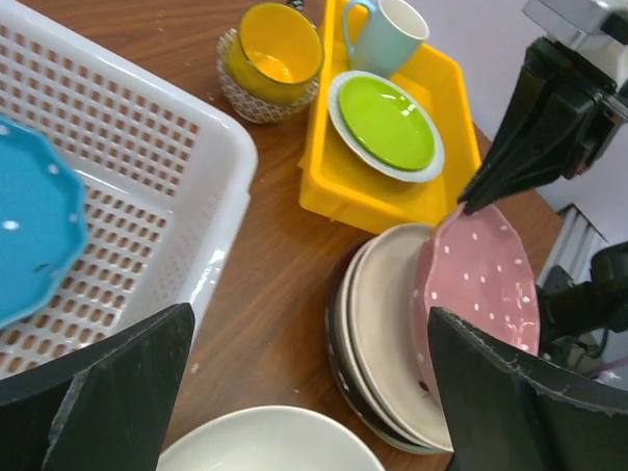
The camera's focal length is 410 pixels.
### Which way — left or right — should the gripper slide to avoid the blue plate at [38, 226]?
right

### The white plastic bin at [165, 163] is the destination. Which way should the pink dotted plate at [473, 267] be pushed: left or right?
left

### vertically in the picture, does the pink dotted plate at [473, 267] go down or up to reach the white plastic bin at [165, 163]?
up

